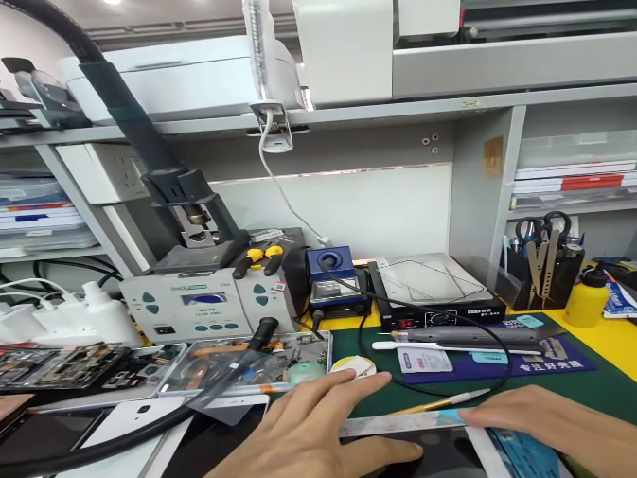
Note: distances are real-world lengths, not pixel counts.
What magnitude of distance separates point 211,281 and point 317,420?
9.62 inches

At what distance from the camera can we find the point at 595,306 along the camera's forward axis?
1.056 ft

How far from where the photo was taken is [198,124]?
1.243 feet

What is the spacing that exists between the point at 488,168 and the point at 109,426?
564 mm

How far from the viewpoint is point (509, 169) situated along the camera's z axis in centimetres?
36.3

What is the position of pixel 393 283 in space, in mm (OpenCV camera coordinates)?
(111, 87, 425)

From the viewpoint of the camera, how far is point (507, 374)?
0.259 meters

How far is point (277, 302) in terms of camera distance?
1.213ft

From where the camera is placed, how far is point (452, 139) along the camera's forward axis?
509 mm

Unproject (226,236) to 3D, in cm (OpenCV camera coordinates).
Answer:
(-11.9, -0.1, 42.5)

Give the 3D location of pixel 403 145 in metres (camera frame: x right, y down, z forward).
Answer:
(0.149, -0.209, 0.530)

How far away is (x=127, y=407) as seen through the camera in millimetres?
302

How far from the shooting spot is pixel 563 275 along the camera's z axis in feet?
1.194

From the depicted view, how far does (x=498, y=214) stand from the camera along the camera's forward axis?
390 millimetres

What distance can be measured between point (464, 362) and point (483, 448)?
13.4cm

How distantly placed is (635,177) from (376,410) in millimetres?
473
